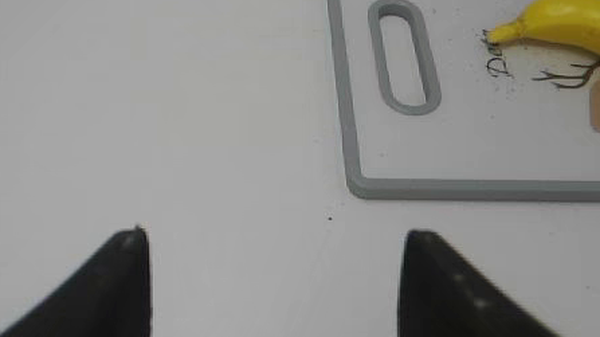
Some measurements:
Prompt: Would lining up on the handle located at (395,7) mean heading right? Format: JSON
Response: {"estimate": true}

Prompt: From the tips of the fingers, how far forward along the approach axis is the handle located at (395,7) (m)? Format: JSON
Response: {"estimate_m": 0.384}

